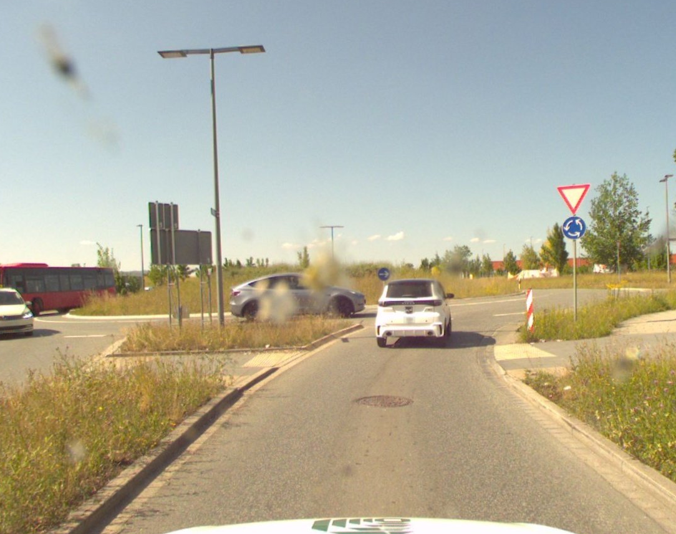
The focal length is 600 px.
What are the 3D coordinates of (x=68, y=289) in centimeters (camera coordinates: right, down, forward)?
(-1723, 145, 3918)

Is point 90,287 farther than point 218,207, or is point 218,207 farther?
point 90,287

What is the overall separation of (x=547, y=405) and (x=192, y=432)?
12.6ft

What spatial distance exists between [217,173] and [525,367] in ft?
29.2

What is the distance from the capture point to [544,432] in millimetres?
5883

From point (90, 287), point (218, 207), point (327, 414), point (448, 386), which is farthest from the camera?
point (90, 287)

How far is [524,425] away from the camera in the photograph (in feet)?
20.3

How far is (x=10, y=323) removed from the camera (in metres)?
19.6

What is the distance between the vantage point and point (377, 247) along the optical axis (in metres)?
26.9

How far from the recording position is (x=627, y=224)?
6176 centimetres

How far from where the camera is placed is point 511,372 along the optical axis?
8.95 m

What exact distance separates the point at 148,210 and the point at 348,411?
995 centimetres

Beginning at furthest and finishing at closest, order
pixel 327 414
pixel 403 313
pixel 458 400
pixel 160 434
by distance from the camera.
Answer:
pixel 403 313 > pixel 458 400 > pixel 327 414 > pixel 160 434

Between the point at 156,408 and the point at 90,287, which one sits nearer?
the point at 156,408

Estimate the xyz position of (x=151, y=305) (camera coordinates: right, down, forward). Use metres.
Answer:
(-9.20, 1.92, 30.12)

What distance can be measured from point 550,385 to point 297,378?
12.8 feet

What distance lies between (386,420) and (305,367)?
13.8 ft

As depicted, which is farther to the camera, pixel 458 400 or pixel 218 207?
pixel 218 207

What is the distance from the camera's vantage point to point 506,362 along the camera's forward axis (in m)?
10.1

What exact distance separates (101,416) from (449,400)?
4.16m

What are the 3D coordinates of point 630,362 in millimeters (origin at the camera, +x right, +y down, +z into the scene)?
(3163, 1031, 6430)

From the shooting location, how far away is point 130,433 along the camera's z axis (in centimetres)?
532

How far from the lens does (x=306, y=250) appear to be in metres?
35.4
